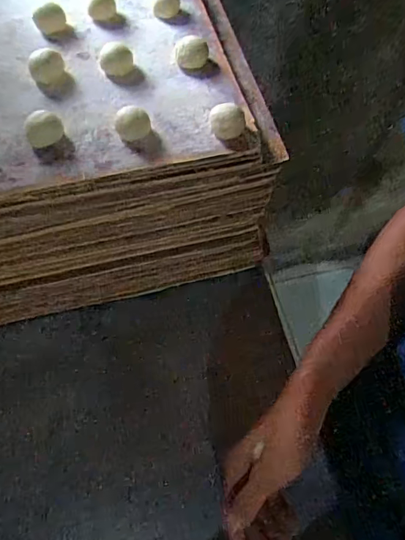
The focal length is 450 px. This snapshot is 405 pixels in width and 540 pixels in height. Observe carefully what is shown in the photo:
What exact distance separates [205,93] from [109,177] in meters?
0.138

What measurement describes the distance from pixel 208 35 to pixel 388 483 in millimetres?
488

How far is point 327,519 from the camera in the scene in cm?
43.0

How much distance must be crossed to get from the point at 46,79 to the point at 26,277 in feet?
0.676

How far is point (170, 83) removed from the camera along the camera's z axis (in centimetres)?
45.4

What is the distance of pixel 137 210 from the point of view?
17.39 inches

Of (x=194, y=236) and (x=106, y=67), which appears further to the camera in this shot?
(x=194, y=236)

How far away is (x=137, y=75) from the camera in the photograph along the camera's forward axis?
450 mm

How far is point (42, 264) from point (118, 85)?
0.200m

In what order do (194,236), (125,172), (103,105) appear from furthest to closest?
(194,236), (103,105), (125,172)

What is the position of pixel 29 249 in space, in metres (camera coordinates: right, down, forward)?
(-0.174, -0.021, 0.449)

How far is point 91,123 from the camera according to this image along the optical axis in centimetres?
42.0

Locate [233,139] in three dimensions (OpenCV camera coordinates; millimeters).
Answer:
(28, -119, 415)

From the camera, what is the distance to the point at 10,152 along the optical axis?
0.402 m

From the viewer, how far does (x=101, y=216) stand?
436 millimetres

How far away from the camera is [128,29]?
49.9 centimetres

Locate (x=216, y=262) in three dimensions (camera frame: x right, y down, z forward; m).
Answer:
(0.017, -0.010, 0.564)

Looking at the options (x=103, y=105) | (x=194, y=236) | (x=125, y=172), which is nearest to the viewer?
(x=125, y=172)

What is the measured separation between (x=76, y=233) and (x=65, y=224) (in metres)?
0.019

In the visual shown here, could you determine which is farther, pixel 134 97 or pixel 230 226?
pixel 230 226

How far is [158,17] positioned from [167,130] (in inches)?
6.96

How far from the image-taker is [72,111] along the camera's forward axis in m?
0.428
